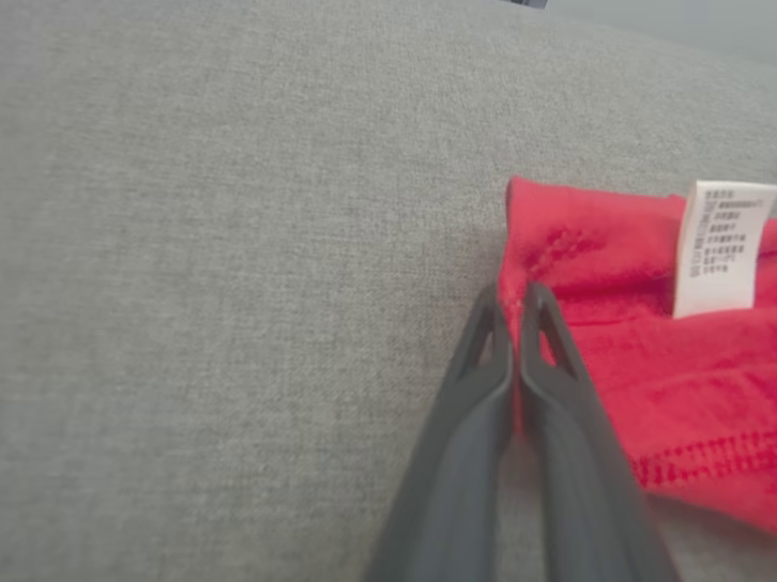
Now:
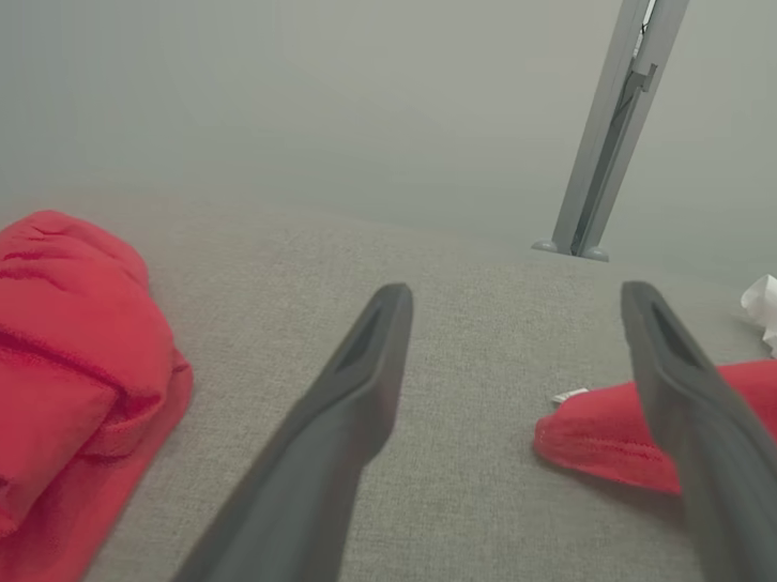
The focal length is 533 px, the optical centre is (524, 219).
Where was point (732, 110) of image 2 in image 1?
out of view
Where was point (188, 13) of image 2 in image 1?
out of view
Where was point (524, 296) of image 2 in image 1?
[438, 53]
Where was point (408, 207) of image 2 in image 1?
out of view
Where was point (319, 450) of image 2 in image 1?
on the gripper
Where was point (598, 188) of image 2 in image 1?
out of view
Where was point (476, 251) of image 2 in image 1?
out of view
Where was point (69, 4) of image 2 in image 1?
out of view
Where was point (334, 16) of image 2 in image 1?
out of view
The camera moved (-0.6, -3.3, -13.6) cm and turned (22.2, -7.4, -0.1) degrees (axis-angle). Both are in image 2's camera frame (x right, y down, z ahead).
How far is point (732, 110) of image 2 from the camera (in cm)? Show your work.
Match in image 1: out of view, so can't triangulate
Depth by eye ≈ 67.0 cm
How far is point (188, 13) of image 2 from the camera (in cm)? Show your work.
Match in image 1: out of view, so can't triangulate
Depth by eye ≈ 58.6 cm
